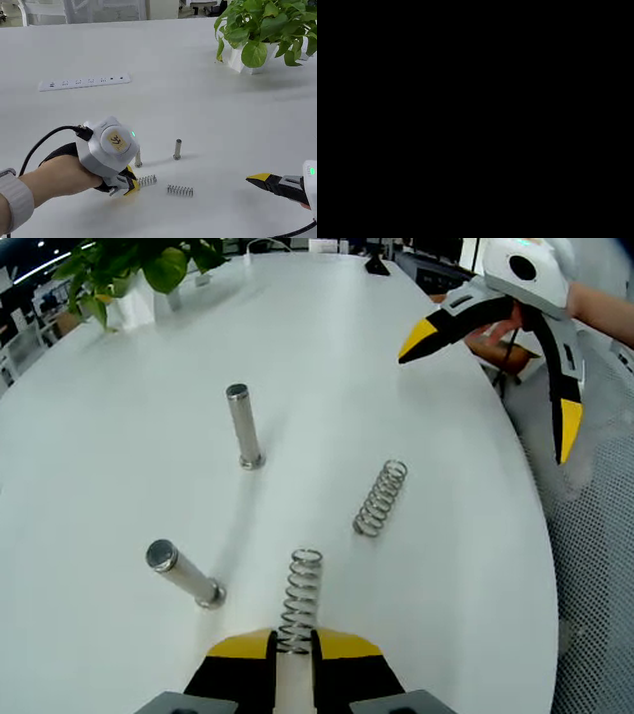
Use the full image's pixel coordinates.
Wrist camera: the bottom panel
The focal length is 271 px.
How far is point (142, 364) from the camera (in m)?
0.278
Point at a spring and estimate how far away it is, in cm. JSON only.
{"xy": [300, 596], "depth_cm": 13.3}
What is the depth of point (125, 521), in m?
0.161
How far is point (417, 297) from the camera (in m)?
0.429
